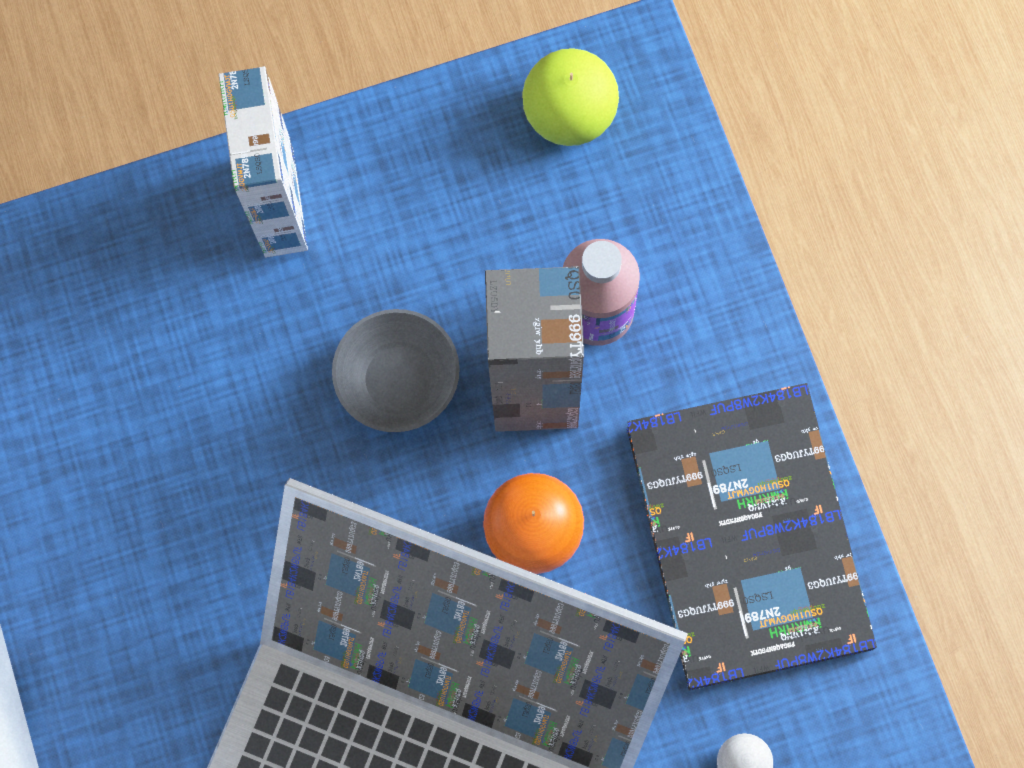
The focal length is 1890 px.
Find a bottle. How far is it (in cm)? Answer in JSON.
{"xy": [605, 289], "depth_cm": 145.2}
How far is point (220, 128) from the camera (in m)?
2.283
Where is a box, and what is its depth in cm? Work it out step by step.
Pixel: (534, 347)
Edges: (488, 351), (582, 347)
Size in the image = sqrt((582 - 488)**2 + (351 - 347)**2) = 94 px
Real size ~ 6.6 cm
Distance = focal length * real size / size in the image = 1890 * 6.6 / 94 = 132.7 cm
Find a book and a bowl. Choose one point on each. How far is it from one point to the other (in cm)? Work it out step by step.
Book: pixel (750, 536), depth ~ 149.3 cm
Bowl: pixel (395, 370), depth ~ 155.0 cm
Difference in the image plane ~ 31.4 cm
Depth difference = 155.0 - 149.3 = 5.7 cm
Straight-line distance = sqrt(difference in the image plane**2 + depth difference**2) = sqrt(31.4**2 + 5.7**2) = 31.9 cm
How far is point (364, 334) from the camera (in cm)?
154.2
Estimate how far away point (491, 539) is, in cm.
146.5
